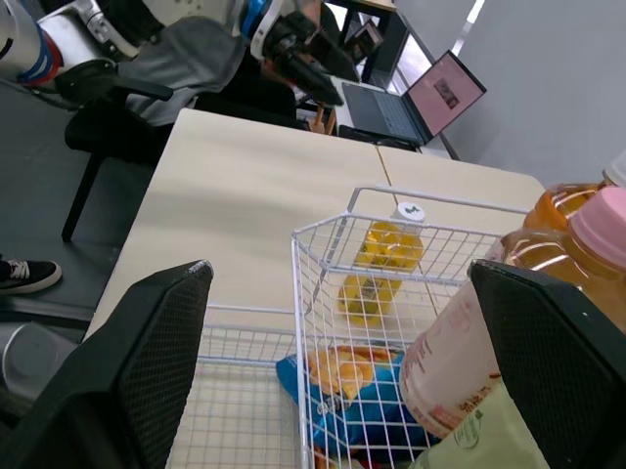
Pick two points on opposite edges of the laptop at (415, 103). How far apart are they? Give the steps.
Actual size ~ 36.1 cm
Edge pixels: (353, 123), (480, 84)
Size in the image = sqrt((480 - 353)**2 + (123 - 84)**2) = 133 px
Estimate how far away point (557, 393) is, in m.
0.069
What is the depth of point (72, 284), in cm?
110.1
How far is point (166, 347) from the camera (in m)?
0.072
